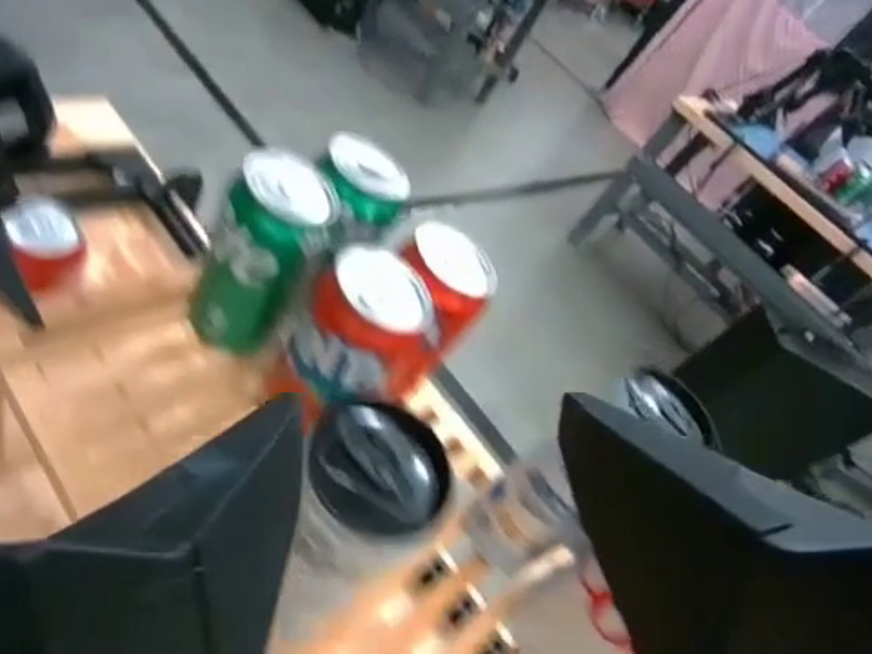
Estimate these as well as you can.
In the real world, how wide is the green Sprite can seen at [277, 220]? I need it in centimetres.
5.5 centimetres.
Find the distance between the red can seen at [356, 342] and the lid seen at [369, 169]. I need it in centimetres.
13.0 centimetres.
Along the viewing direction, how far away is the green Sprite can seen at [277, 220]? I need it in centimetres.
30.9 centimetres.
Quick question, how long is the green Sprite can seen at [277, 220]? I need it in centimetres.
12.5 centimetres.
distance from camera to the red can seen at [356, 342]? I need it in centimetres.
29.2 centimetres.
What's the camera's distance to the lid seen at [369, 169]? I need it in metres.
0.368 metres.
